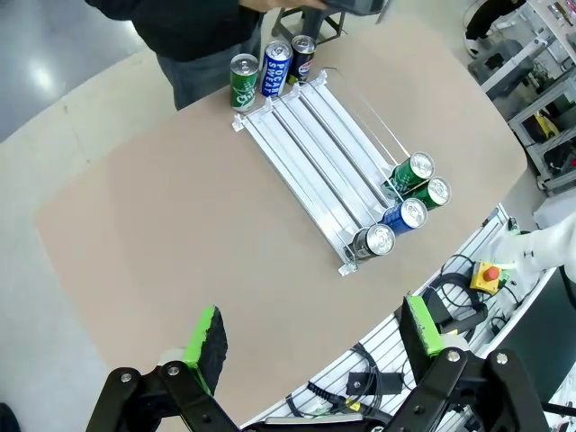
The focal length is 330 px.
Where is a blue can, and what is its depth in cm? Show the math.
Location: (409, 215)
Opposite edges: (398, 205), (411, 229)
Span in the image = √((411 - 398)² + (229 - 205)²) = 27 px
Physical span ≈ 4.5 cm
Depth = focal length × physical span / span in the image = 330 × 4.5 / 27 = 55.0 cm
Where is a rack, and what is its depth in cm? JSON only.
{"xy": [327, 159], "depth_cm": 66.5}
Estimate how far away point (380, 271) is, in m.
0.642
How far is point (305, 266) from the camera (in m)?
0.619
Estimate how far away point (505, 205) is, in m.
1.814
